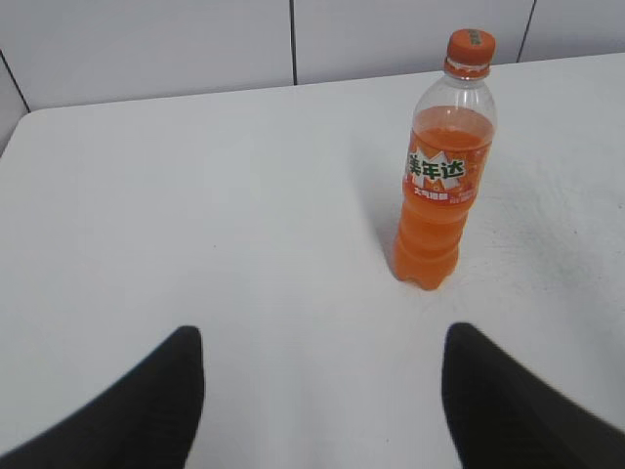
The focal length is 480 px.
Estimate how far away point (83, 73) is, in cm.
70.1
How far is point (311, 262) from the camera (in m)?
0.481
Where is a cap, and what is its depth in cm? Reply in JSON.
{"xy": [471, 46], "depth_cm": 31.8}
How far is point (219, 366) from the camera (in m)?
0.398
